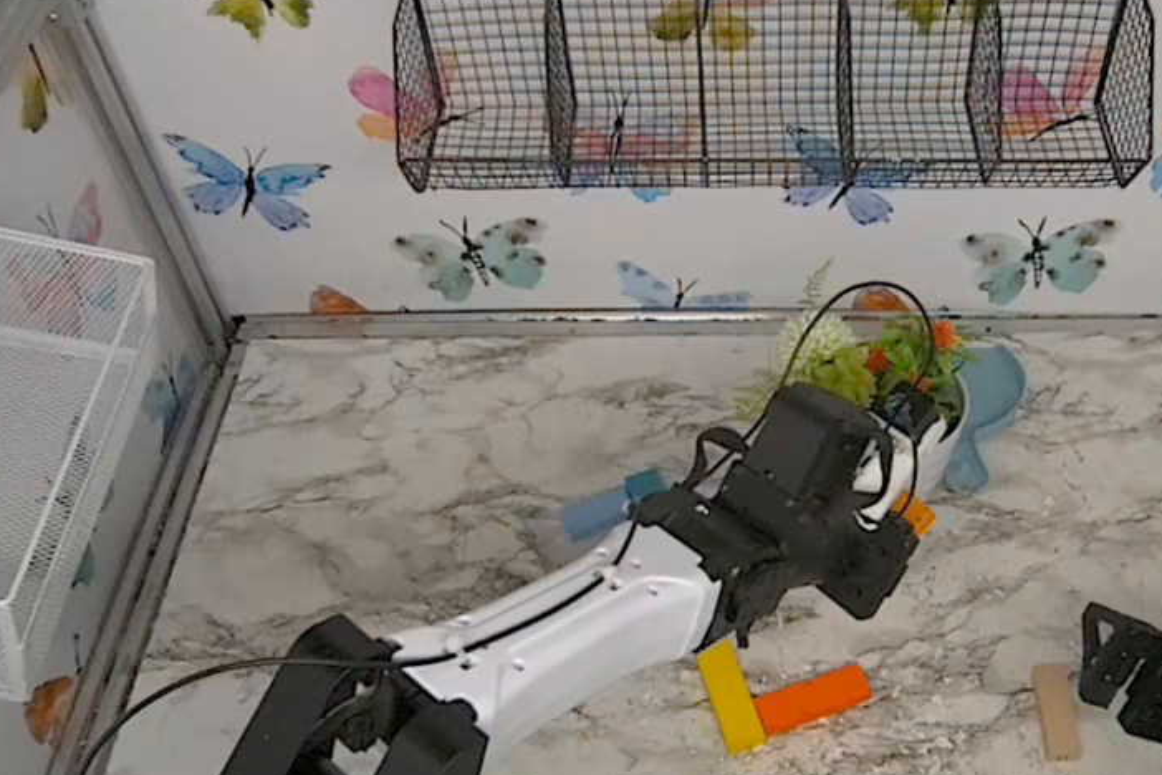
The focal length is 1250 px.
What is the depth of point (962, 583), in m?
1.050
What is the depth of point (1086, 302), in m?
1.261
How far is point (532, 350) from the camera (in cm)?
122.4
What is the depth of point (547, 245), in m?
1.217
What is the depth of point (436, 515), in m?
1.095
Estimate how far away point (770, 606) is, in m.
0.699
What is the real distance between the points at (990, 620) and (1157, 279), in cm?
42.6
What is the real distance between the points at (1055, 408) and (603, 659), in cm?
70.3
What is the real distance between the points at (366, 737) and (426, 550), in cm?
54.9
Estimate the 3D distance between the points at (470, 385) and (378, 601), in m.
0.249
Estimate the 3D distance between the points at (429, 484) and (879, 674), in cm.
43.7
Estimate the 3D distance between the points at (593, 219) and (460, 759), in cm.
79.4
